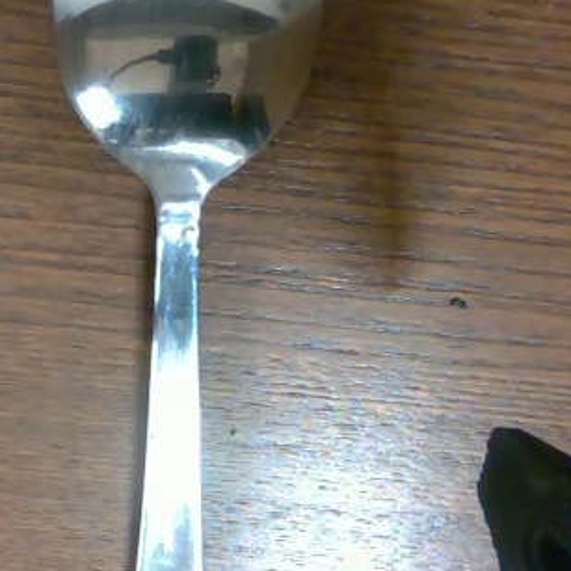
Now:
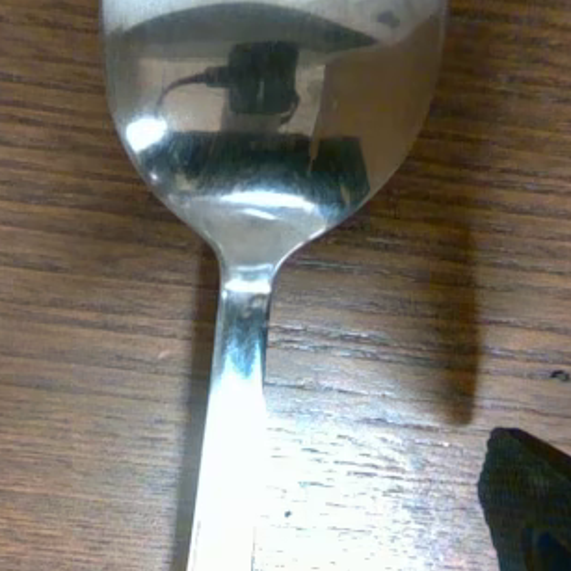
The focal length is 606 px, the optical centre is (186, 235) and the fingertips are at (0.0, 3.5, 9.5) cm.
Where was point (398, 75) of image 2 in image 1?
[291, 45]
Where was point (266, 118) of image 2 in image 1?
[196, 83]
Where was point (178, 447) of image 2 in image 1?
[135, 373]
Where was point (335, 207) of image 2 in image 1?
[248, 151]
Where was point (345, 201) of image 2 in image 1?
[254, 146]
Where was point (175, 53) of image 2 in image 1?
[114, 34]
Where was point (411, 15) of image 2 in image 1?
out of view
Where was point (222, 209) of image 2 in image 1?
[159, 158]
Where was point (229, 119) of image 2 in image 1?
[170, 87]
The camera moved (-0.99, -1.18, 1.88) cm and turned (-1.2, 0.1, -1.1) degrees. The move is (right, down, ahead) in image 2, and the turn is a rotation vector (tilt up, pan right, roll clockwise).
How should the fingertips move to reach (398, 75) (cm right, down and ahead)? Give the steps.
Match in image 1: (291, 45)
Lens distortion: small
Corrected for the turn = (291, 45) rotated by (1.2, -0.1, 1.1) degrees = (294, 33)
Disparity in x = 294 - 398 = -104 px
Pixels from centre = 294 - 186 = 108 px
Depth = (focal length * move right - pixels from centre * move ahead) / disparity = (606 * (-0.99) - 108 * 1.88) / (-104) = (-599.94 - 203.04) / (-104) = -802.98 / (-104) = 7.7 cm
Right of the camera = (x - centre x) * depth / focal length = (398 - 186) * 7.7 / 606 = 2.7 cm
Down from the camera = (y - centre y) * depth / focal length = (75 - 235) * 7.7 / 606 = -2.0 cm
From the fingertips = (right, down, depth) - fingertips = (2.7, -2.0, 7.7) - (0.0, 3.5, 9.5) = (2.7, -5.5, -1.8) cm
If I closed now, would that point be between the fingertips? no
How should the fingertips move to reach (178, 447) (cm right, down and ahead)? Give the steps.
Match in image 1: (135, 373)
Lens distortion: small
Corrected for the turn = (135, 373) rotated by (1.2, -0.1, 1.1) degrees = (132, 359)
Disparity in y = 359 - 447 = -88 px
Pixels from centre = 359 - 235 = 124 px
Depth = (focal length * move down - pixels from centre * move ahead) / disparity = (606 * (-1.18) - 124 * 1.88) / (-88) = (-715.08 - 233.12) / (-88) = -948.2 / (-88) = 10.8 cm
Right of the camera = (x - centre x) * depth / focal length = (178 - 186) * 10.8 / 606 = -0.1 cm
Down from the camera = (y - centre y) * depth / focal length = (447 - 235) * 10.8 / 606 = 3.8 cm
From the fingertips = (right, down, depth) - fingertips = (-0.1, 3.8, 10.8) - (0.0, 3.5, 9.5) = (-0.1, 0.3, 1.3) cm
If I closed now, would that point be between the fingertips? maybe
